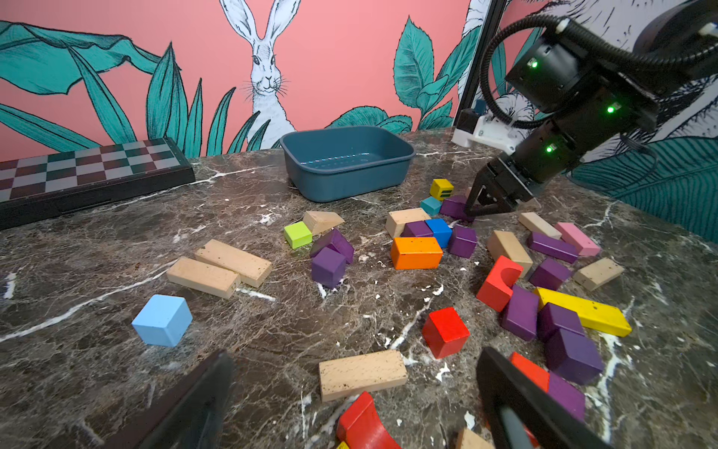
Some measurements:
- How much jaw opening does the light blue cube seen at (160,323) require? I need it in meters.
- Just about 0.041 meters.
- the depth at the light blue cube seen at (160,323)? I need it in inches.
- It's about 8.4 inches away.
